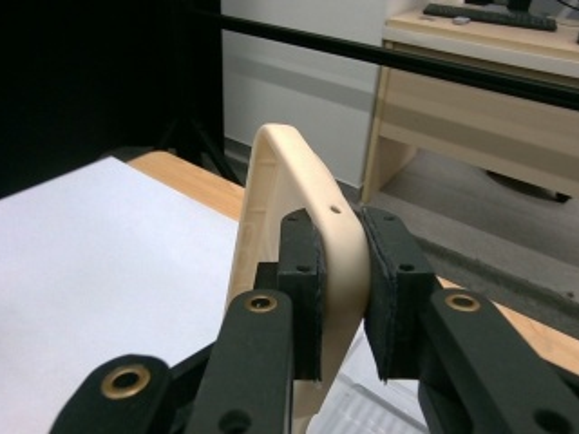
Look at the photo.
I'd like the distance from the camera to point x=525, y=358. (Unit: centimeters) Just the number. 5.4
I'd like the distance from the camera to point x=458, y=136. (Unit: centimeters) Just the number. 134.5
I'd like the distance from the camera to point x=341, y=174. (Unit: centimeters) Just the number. 172.1
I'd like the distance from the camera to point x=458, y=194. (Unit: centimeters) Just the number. 183.5
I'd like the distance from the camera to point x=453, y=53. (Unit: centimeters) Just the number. 118.4
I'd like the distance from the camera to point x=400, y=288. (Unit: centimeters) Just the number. 7.3
